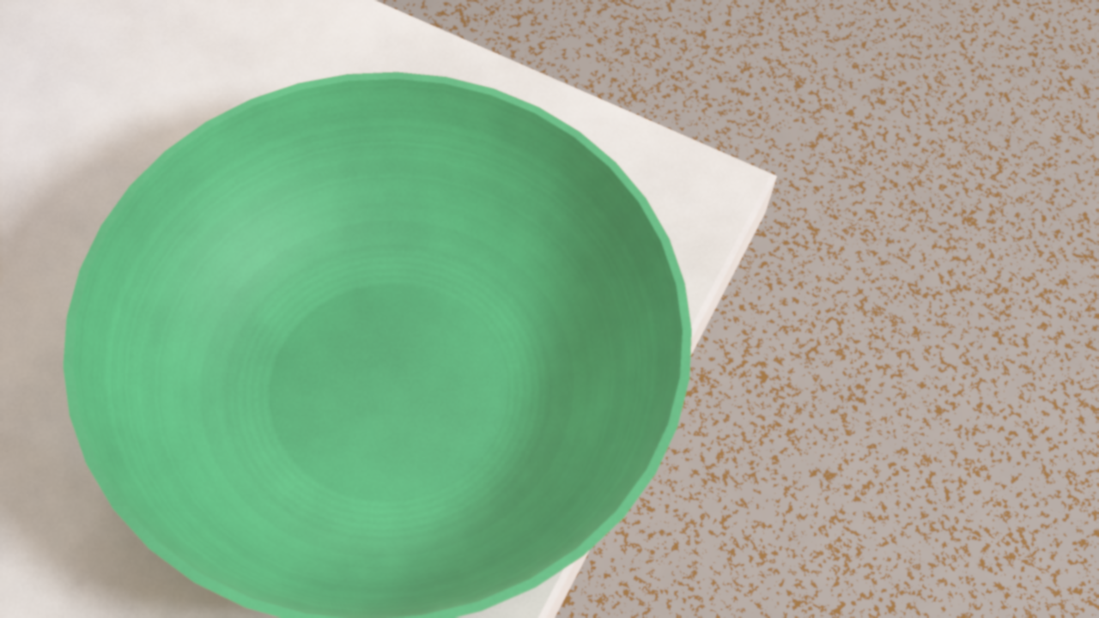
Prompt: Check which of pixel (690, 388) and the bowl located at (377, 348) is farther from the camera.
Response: Pixel (690, 388).

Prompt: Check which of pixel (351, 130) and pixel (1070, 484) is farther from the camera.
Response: Pixel (1070, 484).

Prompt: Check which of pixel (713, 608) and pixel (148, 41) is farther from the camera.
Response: Pixel (713, 608).

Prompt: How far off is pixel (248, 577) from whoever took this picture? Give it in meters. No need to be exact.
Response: 0.45 m.

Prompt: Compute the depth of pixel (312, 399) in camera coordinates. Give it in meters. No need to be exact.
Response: 0.51 m.

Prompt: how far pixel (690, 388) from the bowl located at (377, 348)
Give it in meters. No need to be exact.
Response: 0.99 m.

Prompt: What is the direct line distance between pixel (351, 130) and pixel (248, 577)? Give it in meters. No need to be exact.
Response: 0.16 m.

